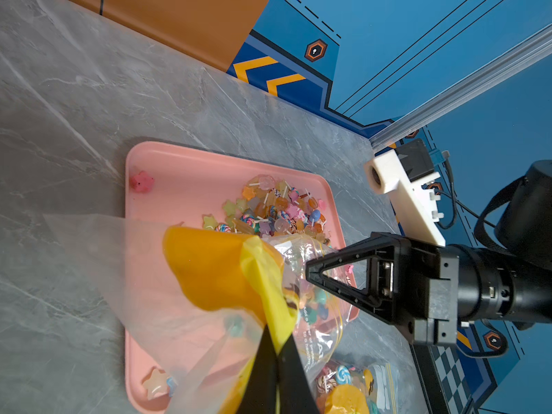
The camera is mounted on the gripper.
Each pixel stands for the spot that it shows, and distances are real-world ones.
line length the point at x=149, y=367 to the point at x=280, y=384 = 21.7 centimetres
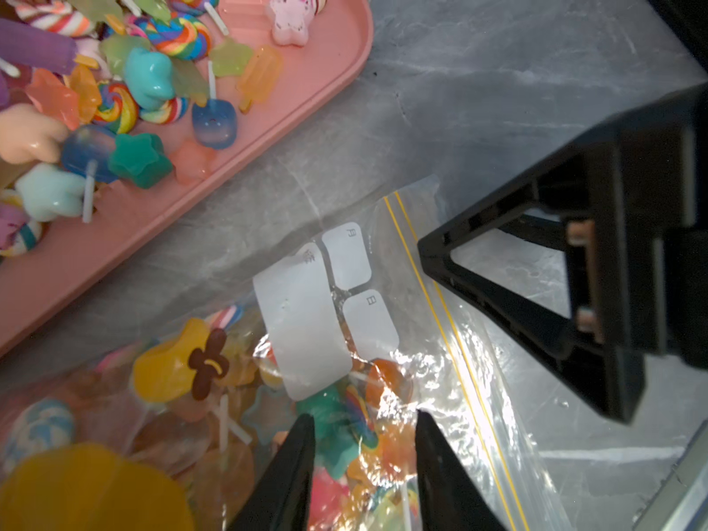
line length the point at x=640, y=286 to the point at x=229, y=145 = 16.1 centimetres
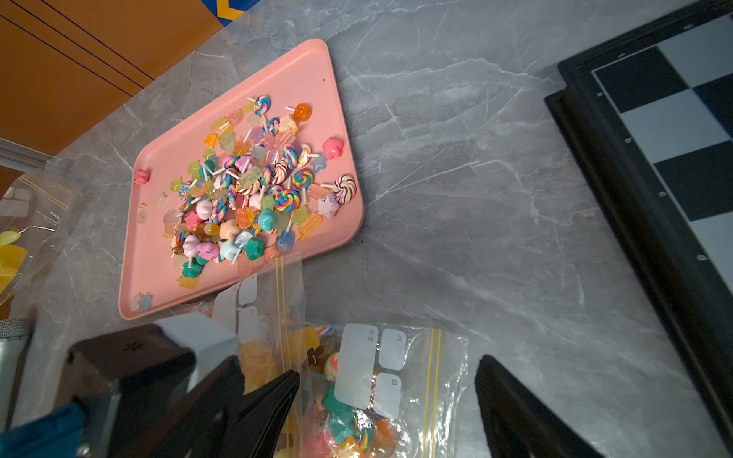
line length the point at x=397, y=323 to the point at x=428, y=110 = 19.8 centimetres
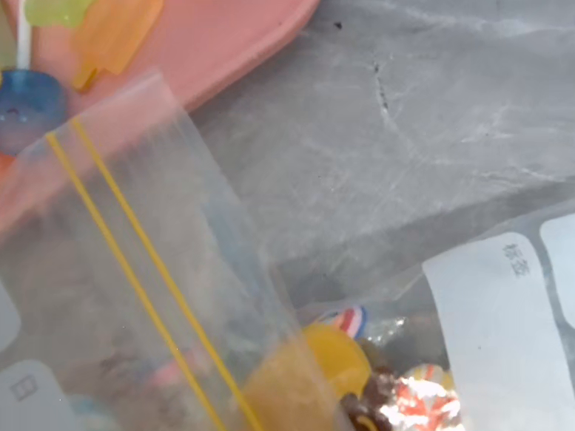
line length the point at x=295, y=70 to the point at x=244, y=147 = 2.5 centimetres
